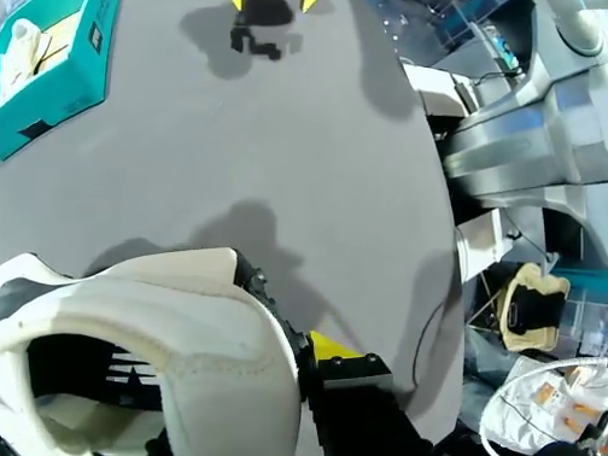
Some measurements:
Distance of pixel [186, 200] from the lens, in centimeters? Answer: 34.1cm
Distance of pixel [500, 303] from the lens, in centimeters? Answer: 132.5cm
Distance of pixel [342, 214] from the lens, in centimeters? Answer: 41.0cm
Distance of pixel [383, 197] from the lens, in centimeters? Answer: 43.4cm
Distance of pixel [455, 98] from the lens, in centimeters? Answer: 82.0cm
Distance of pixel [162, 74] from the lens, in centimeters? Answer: 32.8cm
